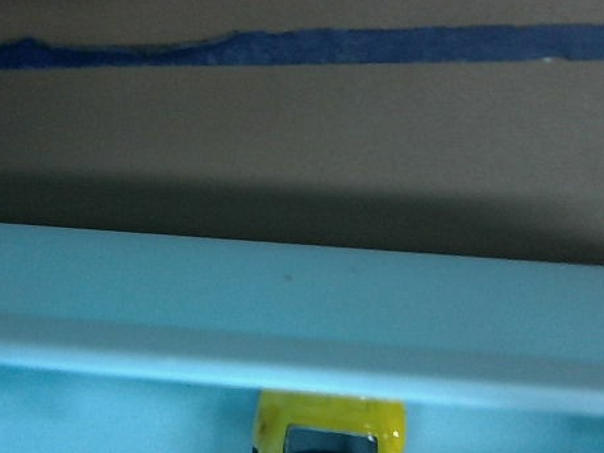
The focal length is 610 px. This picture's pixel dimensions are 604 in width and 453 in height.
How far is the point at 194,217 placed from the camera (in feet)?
0.637

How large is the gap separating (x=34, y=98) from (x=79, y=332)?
0.111 m

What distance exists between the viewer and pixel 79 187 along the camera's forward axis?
193 millimetres

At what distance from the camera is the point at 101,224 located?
0.642ft

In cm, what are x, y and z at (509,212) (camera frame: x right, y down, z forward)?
(6.3, -0.4, 19.0)

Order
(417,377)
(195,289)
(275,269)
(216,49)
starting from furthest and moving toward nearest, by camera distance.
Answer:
1. (216,49)
2. (275,269)
3. (195,289)
4. (417,377)

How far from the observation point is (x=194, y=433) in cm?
21.0

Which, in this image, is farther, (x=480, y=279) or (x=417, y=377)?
(x=480, y=279)

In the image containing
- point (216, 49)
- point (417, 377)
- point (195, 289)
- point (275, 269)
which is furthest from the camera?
point (216, 49)

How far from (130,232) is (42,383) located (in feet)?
0.218

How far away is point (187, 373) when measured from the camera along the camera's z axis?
0.317ft

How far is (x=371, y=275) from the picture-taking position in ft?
0.515

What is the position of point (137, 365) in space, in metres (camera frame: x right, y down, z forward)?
(-0.027, 0.022, 0.096)

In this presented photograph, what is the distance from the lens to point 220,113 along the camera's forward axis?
0.610 feet

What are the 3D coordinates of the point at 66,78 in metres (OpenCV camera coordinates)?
(-0.073, -0.046, 0.185)

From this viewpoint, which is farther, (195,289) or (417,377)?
(195,289)

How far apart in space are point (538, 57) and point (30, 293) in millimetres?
149

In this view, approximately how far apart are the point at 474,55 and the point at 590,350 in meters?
0.097

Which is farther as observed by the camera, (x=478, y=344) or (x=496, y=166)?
(x=496, y=166)

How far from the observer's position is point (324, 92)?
0.183m

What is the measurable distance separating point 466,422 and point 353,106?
11.1 cm

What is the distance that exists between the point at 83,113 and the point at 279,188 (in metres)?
0.066

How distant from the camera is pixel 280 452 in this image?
0.565 ft
